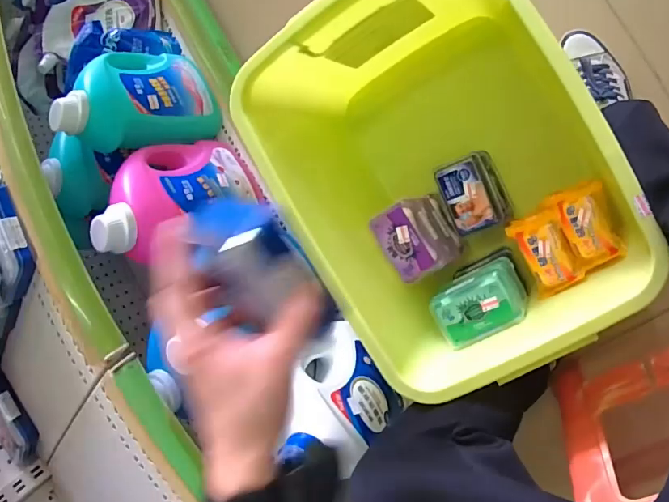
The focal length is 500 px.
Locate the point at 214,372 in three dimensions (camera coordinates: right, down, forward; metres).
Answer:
(-0.075, 0.068, 0.290)

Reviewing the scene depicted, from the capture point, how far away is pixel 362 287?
0.744 meters

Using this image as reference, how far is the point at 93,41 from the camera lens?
2.300 ft

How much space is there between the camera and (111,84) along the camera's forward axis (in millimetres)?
638

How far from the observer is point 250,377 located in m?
0.284

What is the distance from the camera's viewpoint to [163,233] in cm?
33.1

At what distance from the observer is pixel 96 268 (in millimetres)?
612

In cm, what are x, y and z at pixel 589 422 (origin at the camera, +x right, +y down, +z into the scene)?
(35.7, 24.1, 60.7)

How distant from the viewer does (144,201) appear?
0.601m

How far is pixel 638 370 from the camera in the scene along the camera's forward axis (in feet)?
2.019

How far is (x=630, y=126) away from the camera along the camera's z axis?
51.8 cm

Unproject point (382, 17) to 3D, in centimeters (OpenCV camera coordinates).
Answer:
(4.1, -31.8, 62.9)
